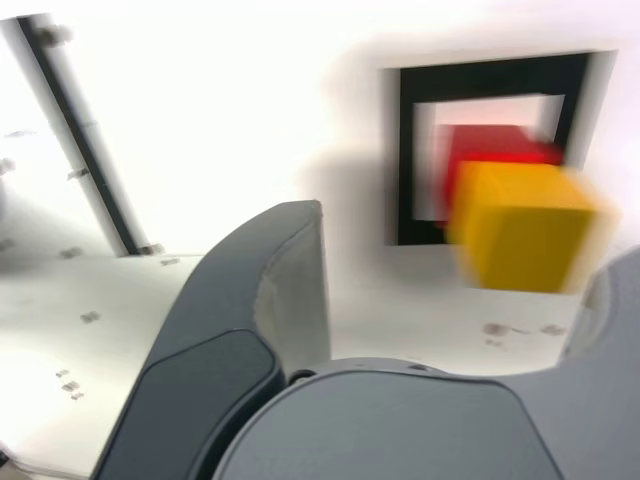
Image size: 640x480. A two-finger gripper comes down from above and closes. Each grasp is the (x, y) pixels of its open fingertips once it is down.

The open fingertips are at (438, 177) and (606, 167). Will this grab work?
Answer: Yes

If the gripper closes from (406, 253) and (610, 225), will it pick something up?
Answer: Yes

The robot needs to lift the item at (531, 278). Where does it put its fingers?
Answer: [[439, 272], [606, 135]]

